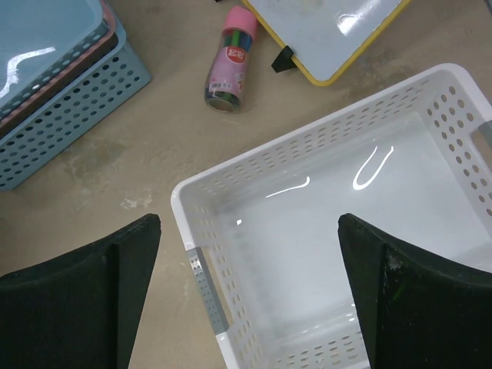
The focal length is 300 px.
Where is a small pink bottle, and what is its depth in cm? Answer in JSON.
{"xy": [224, 86], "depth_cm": 34.6}
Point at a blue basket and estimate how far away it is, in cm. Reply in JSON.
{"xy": [118, 74], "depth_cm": 36.8}
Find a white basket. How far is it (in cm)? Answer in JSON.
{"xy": [393, 159], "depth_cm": 34.1}
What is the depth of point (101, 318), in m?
0.09
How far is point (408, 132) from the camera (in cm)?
34.3
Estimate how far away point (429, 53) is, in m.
0.35
